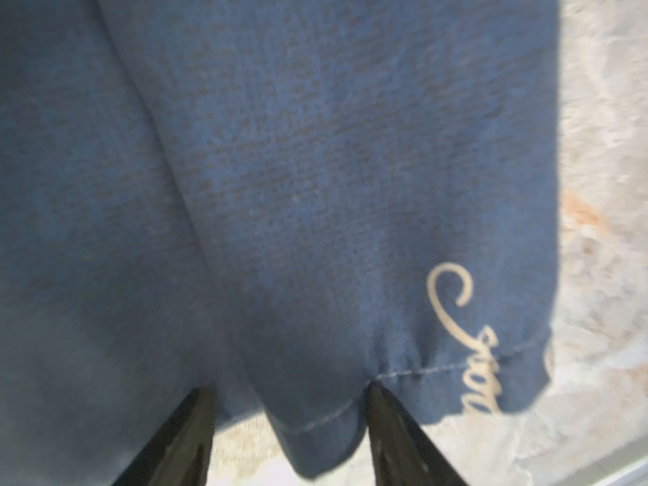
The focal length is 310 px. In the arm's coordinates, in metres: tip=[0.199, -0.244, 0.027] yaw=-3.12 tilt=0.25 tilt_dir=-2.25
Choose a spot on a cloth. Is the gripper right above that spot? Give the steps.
Cloth: pixel (315, 130)
Where the gripper would land: (292, 359)
Gap right in the image ≈ 0.005 m
Gap up in the image ≈ 0.073 m
Image right, in the arm's axes = (cos(yaw), sin(yaw)) = (cos(-3.12), sin(-3.12)) = (-1.000, -0.022)
Image up, in the arm's axes = (-sin(yaw), cos(yaw)) = (0.022, -1.000)
Move = gap right × image right + gap up × image up = 0.005 × (-1.000, -0.022) + 0.073 × (0.022, -1.000) = (-0.003, -0.073) m
Target = tip + move = (0.199, -0.244) + (-0.003, -0.073) = (0.196, -0.317) m
Length of the move = √((-0.003)² + (-0.073)²) = 0.073 m
Lined up (within 0.02 m)? 0.073 ≥ 0.02, so no
